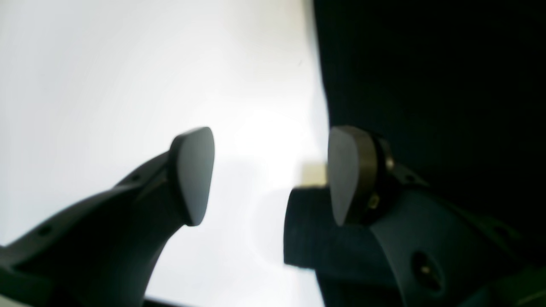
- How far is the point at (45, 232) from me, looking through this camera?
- 5 cm.
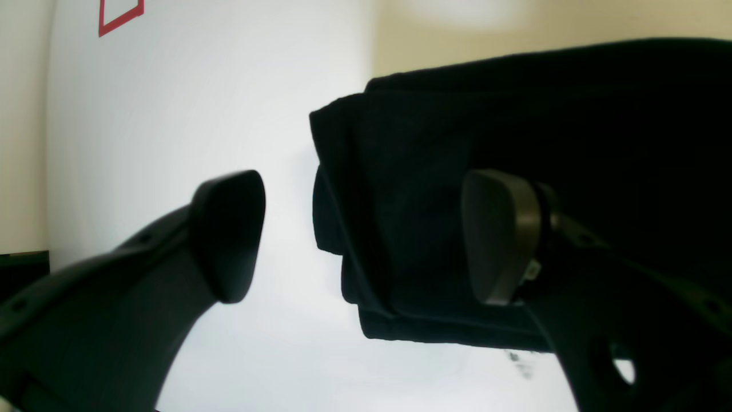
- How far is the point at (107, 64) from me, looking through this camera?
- 32 cm.
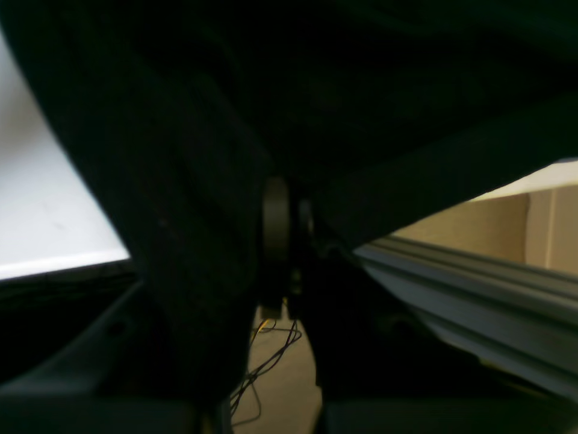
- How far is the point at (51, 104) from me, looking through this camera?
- 8 cm.
